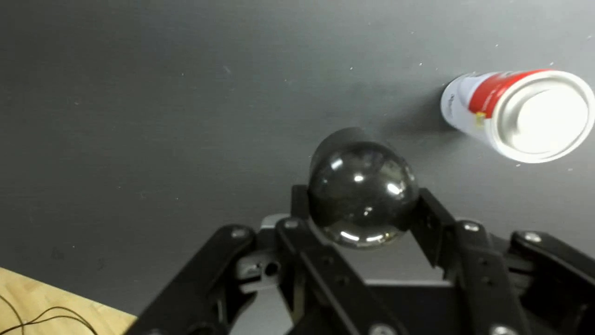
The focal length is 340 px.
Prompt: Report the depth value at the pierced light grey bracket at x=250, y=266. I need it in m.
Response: 0.113 meters.

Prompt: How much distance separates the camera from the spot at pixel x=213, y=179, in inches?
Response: 15.8 inches, roughly.

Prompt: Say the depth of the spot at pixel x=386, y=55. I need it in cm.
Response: Around 33.2 centimeters.

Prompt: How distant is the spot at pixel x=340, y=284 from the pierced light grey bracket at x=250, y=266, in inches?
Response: About 1.5 inches apart.

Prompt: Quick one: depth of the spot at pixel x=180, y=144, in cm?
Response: Maybe 39.7 centimeters.

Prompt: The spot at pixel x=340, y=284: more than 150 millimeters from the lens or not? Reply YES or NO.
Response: NO

